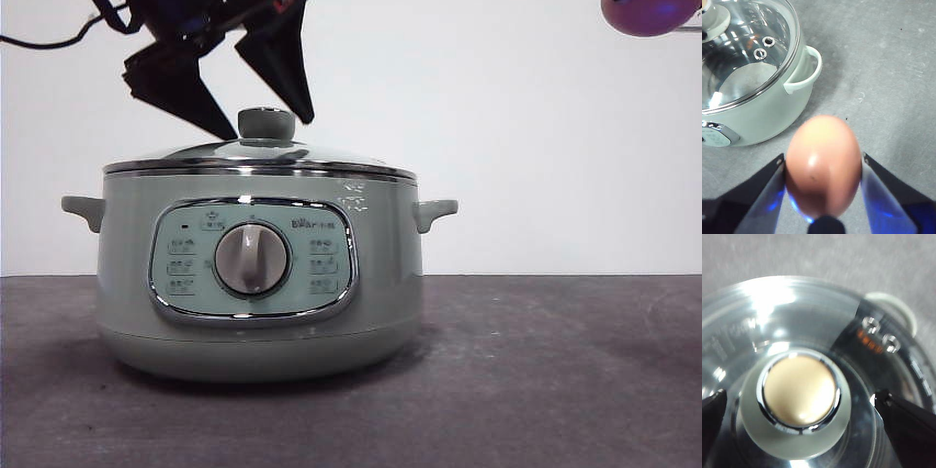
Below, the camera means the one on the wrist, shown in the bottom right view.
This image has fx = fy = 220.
The gripper is lined up with the knob @ (800, 390) once it moves 0.1 centimetres left and 1.1 centimetres up.
